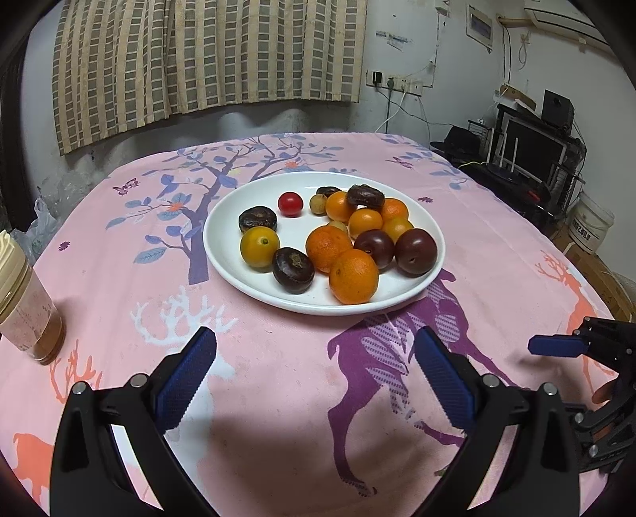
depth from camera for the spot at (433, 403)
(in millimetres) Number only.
139
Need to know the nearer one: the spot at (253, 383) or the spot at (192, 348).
spot at (192, 348)
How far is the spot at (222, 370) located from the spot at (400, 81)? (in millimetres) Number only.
1344
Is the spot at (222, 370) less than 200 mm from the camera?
yes
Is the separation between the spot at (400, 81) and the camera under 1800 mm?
yes
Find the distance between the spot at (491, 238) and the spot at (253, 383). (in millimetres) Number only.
358
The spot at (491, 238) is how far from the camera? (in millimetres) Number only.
294
